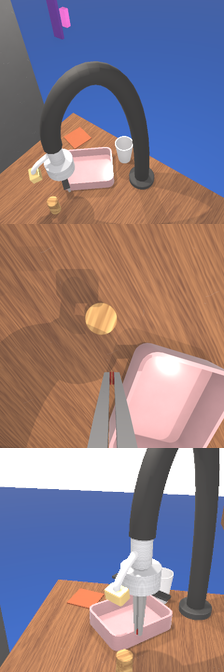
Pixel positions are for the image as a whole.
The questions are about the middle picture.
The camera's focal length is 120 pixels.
Tell me the gap between the fingertips and the tray.
Approx. 15.2 cm.
Which gripper-frame move puts the fingers right at the cylinder?
1.2 cm left / 6.2 cm up / 0.7 cm forward.
